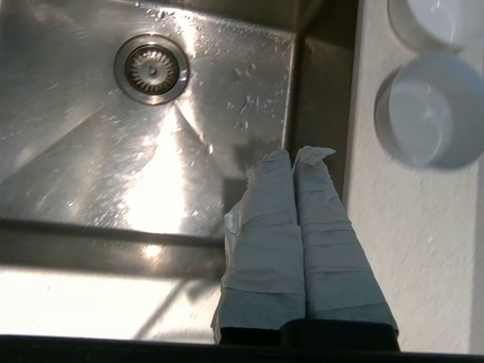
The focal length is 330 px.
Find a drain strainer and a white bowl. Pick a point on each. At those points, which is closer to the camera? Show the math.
Drain strainer: pixel (150, 64), depth ≈ 54.0 cm
White bowl: pixel (435, 107), depth ≈ 36.9 cm
Compare the depths: 36.9 < 54.0
Closer: white bowl
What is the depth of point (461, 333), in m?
0.343
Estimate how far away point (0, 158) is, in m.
0.485
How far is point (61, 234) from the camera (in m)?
0.484
